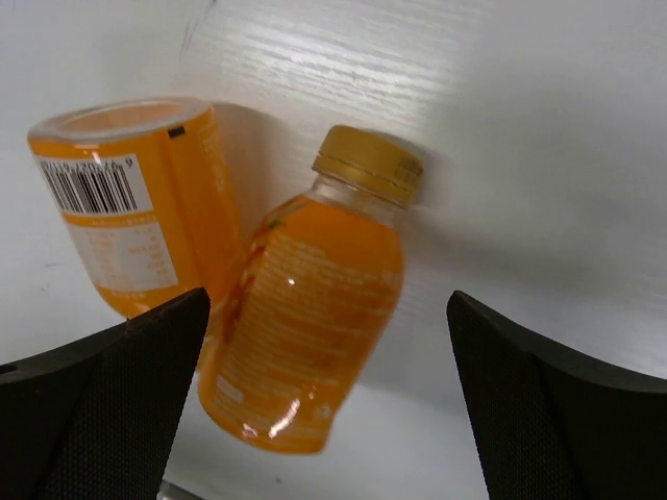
Q1. Can you tell how far the point at (0, 145) is from the camera?
A. 0.223 meters
B. 0.055 meters
C. 0.111 meters
D. 0.449 meters
A1. A.

Q2. How far apart are the gold cap at (369, 165) and the point at (387, 444) in real space, point to point?
A. 0.101 meters
B. 0.368 meters
C. 0.156 meters
D. 0.239 meters
A2. C.

Q3. At what distance from the camera does the gold cap at (369, 165) appear?
A. 0.142 meters
B. 0.078 meters
A3. A.

